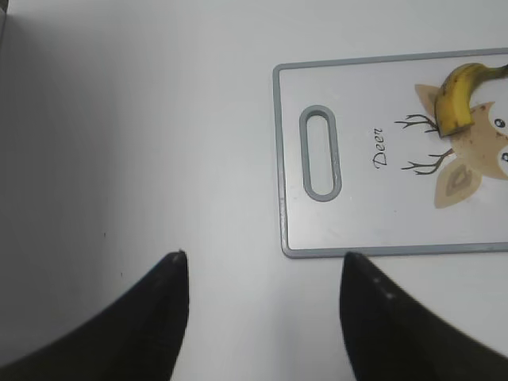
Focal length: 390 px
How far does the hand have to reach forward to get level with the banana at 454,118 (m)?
Roughly 0.29 metres.
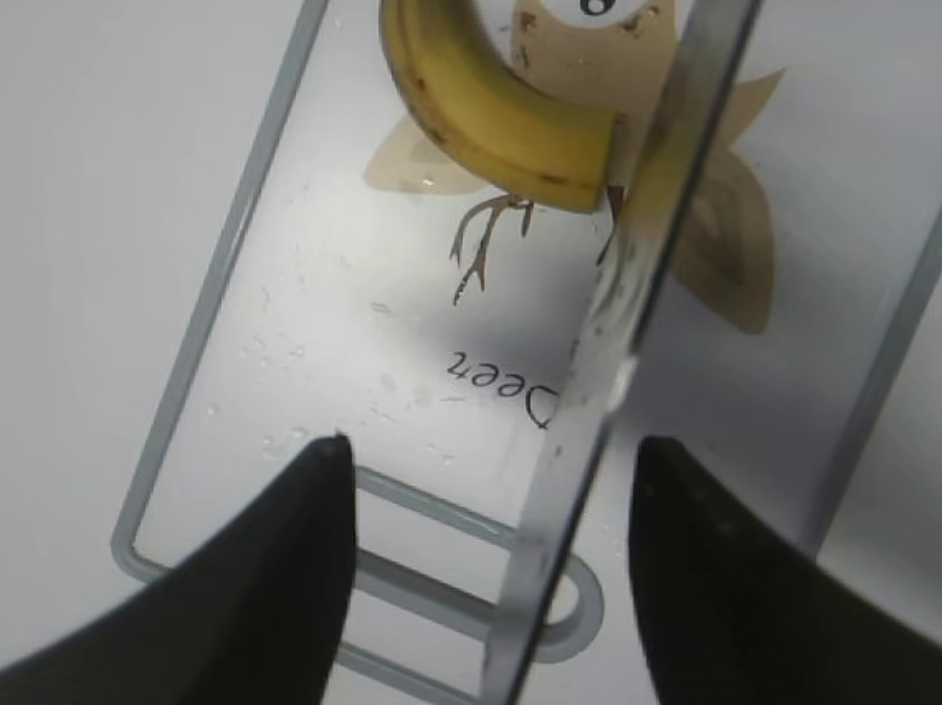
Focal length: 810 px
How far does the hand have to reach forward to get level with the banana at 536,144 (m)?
Roughly 0.14 metres.
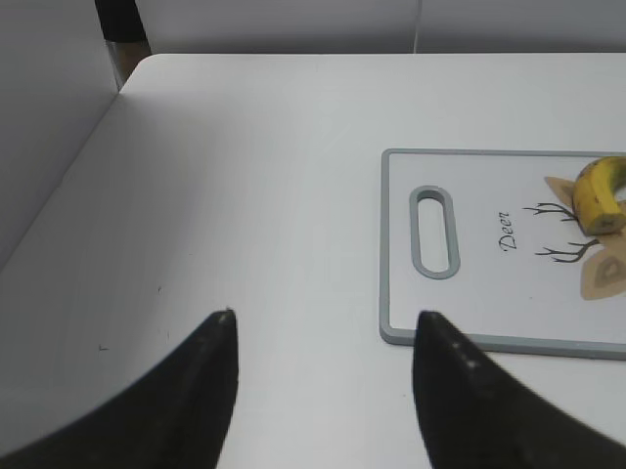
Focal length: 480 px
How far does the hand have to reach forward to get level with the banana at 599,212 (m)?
Roughly 0.29 metres.
